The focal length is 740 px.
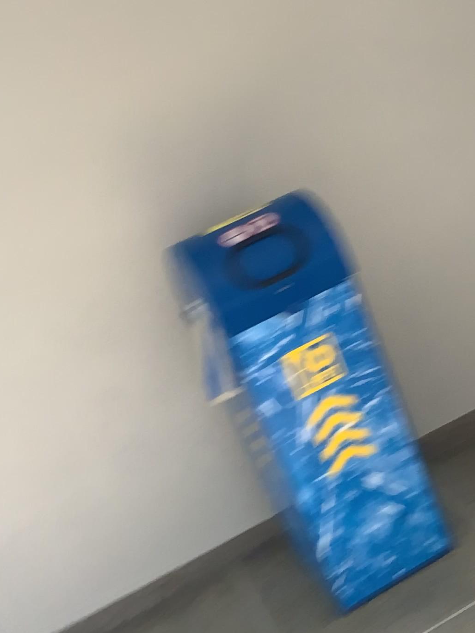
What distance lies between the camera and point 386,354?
252cm

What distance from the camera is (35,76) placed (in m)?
2.08

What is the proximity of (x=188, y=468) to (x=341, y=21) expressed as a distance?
1497 millimetres

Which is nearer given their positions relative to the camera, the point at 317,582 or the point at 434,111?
the point at 317,582

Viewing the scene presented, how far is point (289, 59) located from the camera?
226 cm

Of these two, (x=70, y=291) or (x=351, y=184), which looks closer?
(x=70, y=291)

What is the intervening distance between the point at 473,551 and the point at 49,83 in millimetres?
1763

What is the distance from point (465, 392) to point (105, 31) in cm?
169

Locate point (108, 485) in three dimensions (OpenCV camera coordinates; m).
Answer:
(-0.40, 0.53, 2.35)

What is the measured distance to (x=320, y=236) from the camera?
1.89m

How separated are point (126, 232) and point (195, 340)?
0.39 m

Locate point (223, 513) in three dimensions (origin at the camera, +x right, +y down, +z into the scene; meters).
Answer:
(-0.05, 0.64, 2.47)

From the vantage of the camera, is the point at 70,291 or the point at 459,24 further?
the point at 459,24

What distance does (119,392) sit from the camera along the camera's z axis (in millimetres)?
2304

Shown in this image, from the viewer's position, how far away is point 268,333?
1.85 metres

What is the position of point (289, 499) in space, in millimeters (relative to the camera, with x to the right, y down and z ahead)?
(137, 482, 1979)

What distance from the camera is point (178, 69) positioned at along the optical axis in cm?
218

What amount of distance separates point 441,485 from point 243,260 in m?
1.08

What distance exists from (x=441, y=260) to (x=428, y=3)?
840mm

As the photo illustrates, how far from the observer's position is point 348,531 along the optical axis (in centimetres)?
202

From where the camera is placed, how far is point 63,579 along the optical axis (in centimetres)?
236
